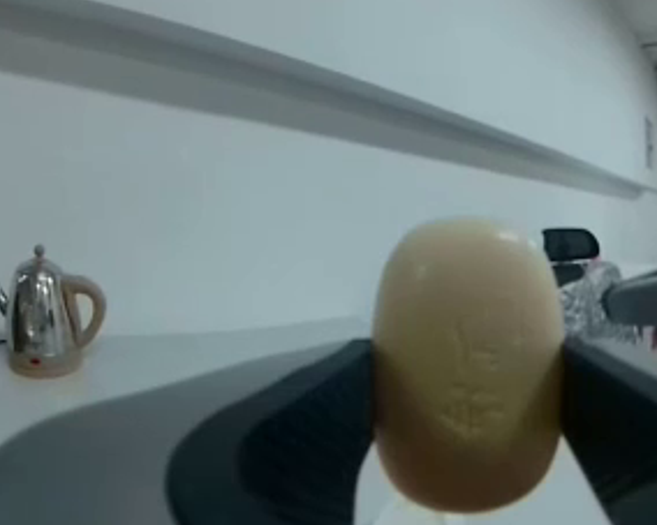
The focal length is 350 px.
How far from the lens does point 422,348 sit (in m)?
0.089

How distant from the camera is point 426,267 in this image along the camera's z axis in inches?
3.44

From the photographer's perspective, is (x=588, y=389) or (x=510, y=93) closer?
(x=588, y=389)

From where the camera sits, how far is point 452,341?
0.277ft

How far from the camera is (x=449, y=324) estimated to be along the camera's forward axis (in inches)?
3.33

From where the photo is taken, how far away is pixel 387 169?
112.4 centimetres

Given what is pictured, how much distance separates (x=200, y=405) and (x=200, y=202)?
2.940 ft

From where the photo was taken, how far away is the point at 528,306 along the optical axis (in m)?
0.077

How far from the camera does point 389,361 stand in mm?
96

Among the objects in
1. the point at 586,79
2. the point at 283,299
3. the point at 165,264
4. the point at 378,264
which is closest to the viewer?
the point at 165,264

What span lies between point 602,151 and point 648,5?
1660 millimetres

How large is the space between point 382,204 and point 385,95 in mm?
355

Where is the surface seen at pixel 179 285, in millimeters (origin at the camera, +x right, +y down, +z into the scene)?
(-370, 64, 919)

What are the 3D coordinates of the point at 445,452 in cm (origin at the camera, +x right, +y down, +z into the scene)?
(2.7, 5.2, 8.9)

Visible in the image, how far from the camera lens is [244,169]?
3.046 feet

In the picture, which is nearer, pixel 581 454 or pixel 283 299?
pixel 581 454

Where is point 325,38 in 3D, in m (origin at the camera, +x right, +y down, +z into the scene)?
(-0.042, -0.558, 0.793)

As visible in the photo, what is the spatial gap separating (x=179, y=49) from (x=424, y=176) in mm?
862

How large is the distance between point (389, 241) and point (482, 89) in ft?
2.175

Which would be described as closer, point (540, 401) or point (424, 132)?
point (540, 401)

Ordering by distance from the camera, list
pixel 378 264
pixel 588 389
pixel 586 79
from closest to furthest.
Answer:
1. pixel 588 389
2. pixel 378 264
3. pixel 586 79

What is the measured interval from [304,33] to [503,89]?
84.2 centimetres

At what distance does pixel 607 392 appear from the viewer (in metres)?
0.061
